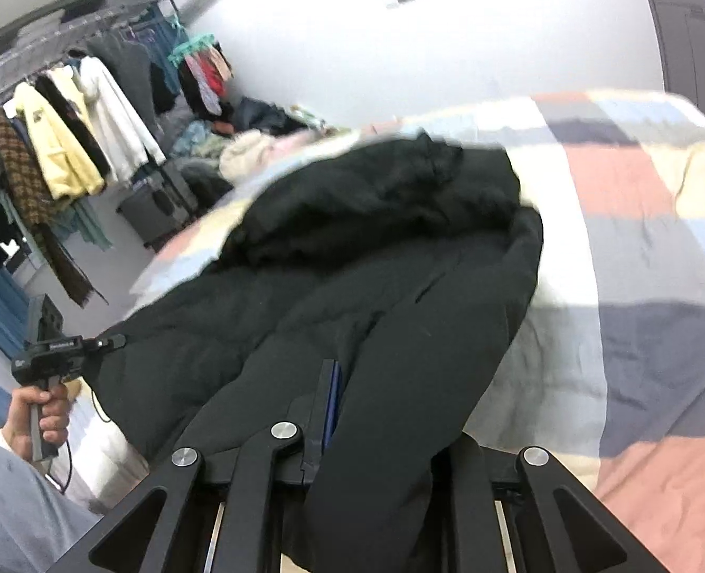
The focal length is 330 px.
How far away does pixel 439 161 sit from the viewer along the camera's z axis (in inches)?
14.15

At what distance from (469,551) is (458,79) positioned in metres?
1.821

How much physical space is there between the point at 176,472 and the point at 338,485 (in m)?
0.041

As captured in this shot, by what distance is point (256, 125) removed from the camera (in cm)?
170.0

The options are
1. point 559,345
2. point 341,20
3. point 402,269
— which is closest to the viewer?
point 559,345

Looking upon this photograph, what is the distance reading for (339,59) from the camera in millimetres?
1494

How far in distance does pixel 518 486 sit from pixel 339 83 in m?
1.977

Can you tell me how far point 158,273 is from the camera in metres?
0.782

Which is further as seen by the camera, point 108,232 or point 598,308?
point 108,232

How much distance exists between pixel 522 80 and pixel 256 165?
4.982ft

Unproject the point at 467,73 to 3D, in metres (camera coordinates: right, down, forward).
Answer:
(0.589, -1.092, 1.328)

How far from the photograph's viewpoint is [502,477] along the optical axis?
2.60 inches

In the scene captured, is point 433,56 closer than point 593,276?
No

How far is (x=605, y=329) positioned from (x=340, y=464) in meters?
0.271

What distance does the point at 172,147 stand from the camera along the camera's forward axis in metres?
1.672

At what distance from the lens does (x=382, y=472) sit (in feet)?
0.233

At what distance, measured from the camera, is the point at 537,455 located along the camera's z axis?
0.219ft

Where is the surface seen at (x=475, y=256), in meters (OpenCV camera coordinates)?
(0.123, -0.030, 0.308)

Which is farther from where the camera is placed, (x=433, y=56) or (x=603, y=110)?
(x=433, y=56)

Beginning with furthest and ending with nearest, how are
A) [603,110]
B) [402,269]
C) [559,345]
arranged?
[603,110], [402,269], [559,345]

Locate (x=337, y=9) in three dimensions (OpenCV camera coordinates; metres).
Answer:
(-0.085, -1.463, 1.250)

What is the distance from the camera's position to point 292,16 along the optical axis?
133.0 cm

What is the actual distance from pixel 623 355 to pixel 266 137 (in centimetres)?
190.8
